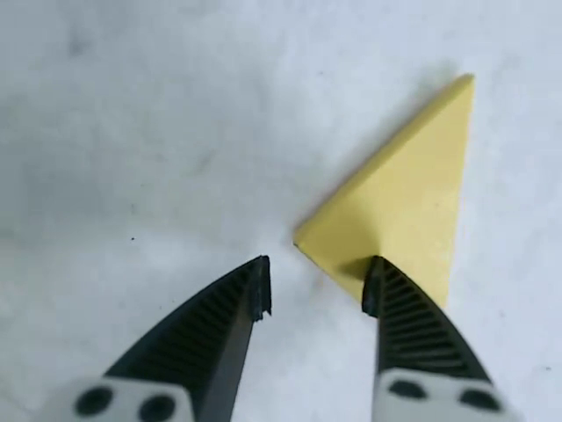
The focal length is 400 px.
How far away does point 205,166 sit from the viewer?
0.429ft

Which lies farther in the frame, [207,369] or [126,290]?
[126,290]

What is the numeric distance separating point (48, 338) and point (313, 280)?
10.5 cm

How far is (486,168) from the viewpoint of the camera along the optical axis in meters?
0.14

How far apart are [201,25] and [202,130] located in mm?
30

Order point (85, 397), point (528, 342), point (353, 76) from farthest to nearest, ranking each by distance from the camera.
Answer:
point (528, 342) → point (353, 76) → point (85, 397)

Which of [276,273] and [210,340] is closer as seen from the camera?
[210,340]

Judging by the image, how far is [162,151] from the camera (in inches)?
5.11

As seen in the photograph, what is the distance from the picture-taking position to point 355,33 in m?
0.12

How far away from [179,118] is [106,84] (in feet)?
0.08

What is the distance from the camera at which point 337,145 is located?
128 mm

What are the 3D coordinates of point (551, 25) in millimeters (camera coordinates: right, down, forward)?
(83, -54, 120)

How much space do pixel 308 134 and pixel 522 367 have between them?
0.430ft

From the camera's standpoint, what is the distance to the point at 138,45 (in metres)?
0.12

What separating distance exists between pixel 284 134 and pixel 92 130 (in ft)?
0.20

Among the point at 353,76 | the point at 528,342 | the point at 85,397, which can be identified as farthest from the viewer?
the point at 528,342

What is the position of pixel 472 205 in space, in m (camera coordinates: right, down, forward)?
(0.069, 0.000, 0.140)

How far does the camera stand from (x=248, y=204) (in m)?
0.14

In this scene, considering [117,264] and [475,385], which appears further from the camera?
[117,264]

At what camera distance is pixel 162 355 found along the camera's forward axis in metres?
0.09

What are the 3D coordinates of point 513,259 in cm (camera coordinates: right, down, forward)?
(8.7, 2.0, 14.7)

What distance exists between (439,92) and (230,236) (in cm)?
8.3

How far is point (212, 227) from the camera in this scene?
0.14m
